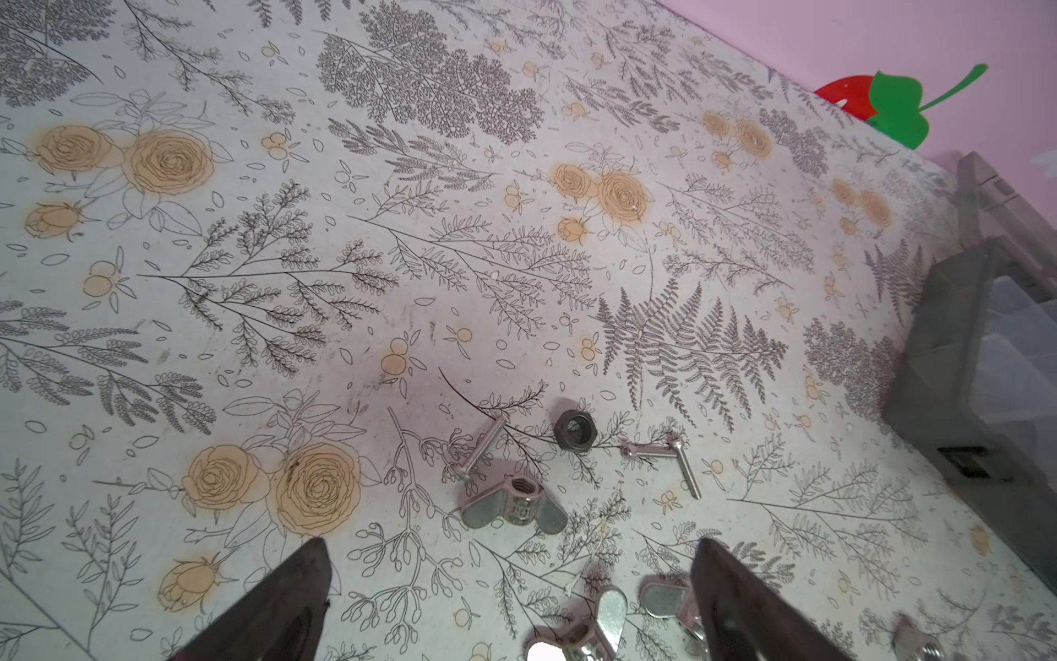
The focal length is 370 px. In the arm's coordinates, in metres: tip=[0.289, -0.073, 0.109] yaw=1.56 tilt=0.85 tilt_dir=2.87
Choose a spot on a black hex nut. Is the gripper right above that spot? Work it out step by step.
Black hex nut: at (574, 428)
Where the gripper would land: (463, 520)
Offset right in the picture: about 0.063 m
Offset up in the picture: about 0.045 m
Picture right, in the arm's axes = (cos(yaw), sin(yaw)) = (cos(1.56), sin(1.56)) = (0.011, 1.000)
Picture up, in the arm's axes = (-sin(yaw), cos(yaw)) = (-1.000, 0.011)
Move = offset right * picture right + offset up * picture up = 0.063 * (0.011, 1.000) + 0.045 * (-1.000, 0.011) = (-0.044, 0.063) m
Target = tip + move = (0.289, -0.073) + (-0.044, 0.063) = (0.245, -0.010) m
Length of the move = sqrt((-0.044)^2 + 0.063^2) = 0.077 m
Lined up (within 0.02 m)? 0.077 >= 0.02, so no
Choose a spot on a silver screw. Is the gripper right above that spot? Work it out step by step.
Silver screw: at (460, 469)
Where the gripper would land: (463, 520)
Offset right in the picture: about -0.003 m
Offset up in the picture: about 0.022 m
Picture right, in the arm's axes = (cos(yaw), sin(yaw)) = (cos(1.56), sin(1.56)) = (0.011, 1.000)
Picture up, in the arm's axes = (-sin(yaw), cos(yaw)) = (-1.000, 0.011)
Move = offset right * picture right + offset up * picture up = -0.003 * (0.011, 1.000) + 0.022 * (-1.000, 0.011) = (-0.022, -0.003) m
Target = tip + move = (0.289, -0.073) + (-0.022, -0.003) = (0.267, -0.076) m
Length of the move = sqrt((-0.022)^2 + (-0.003)^2) = 0.022 m
Lined up (within 0.02 m)? 0.022 >= 0.02, so no
